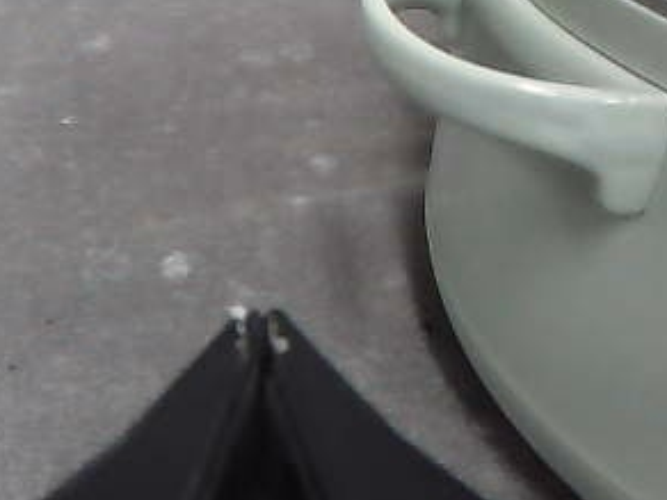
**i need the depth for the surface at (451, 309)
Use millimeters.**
281 millimeters

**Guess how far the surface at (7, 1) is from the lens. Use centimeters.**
46.4 centimeters

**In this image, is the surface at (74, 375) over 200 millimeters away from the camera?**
yes

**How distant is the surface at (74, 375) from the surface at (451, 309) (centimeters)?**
10.6 centimeters

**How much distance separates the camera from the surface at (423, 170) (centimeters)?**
37.5 centimeters

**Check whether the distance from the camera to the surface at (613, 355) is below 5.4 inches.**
no

